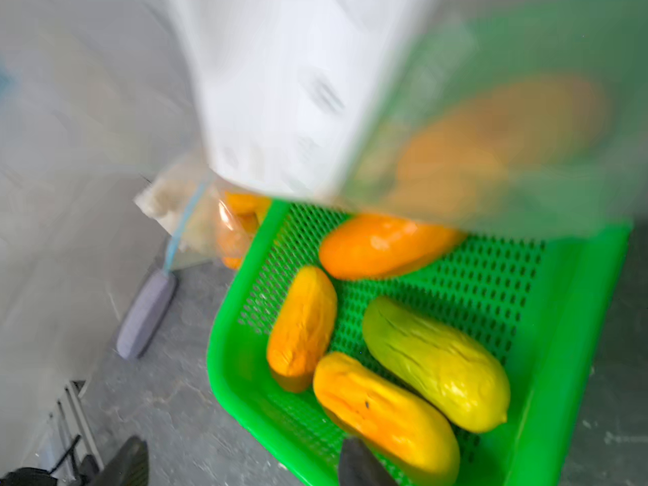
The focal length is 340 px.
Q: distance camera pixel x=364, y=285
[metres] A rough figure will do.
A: 0.37 m.
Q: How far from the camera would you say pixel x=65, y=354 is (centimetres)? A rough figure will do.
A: 60 cm.
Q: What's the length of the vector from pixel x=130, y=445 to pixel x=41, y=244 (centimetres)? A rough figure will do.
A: 69 cm.
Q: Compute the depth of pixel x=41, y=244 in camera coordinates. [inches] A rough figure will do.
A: 22 in.
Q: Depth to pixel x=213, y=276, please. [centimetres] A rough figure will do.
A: 53 cm.
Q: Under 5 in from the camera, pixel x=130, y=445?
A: Yes.
